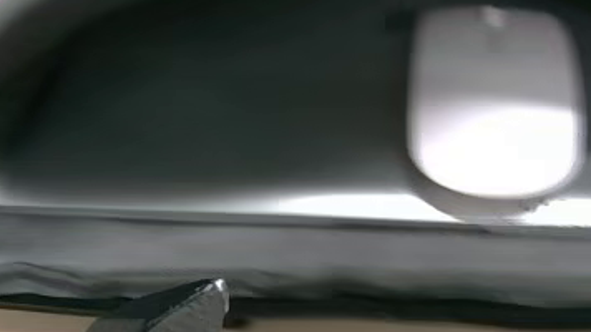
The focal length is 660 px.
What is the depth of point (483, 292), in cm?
18.4
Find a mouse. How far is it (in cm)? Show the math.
Pixel: (497, 90)
Opposite edges: (409, 102), (583, 102)
Span in pixels = 583 - 409 = 174 px
True span ≈ 5.5 cm
Distance from the camera = focal length · true span / span in pixels = 660 · 5.5 / 174 = 20.9 cm
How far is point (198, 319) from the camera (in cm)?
8.9
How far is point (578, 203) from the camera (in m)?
0.189
